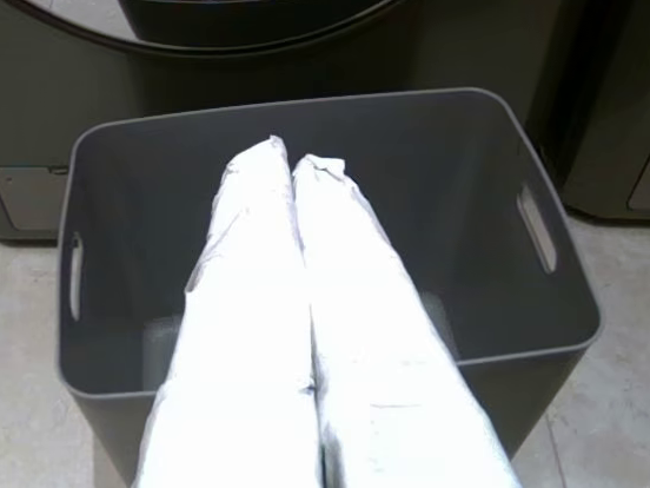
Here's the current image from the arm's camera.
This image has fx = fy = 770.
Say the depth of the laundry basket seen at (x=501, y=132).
around 27.1 inches
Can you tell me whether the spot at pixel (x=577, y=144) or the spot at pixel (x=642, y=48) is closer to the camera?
the spot at pixel (x=642, y=48)
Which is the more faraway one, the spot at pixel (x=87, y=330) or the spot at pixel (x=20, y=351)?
the spot at pixel (x=20, y=351)
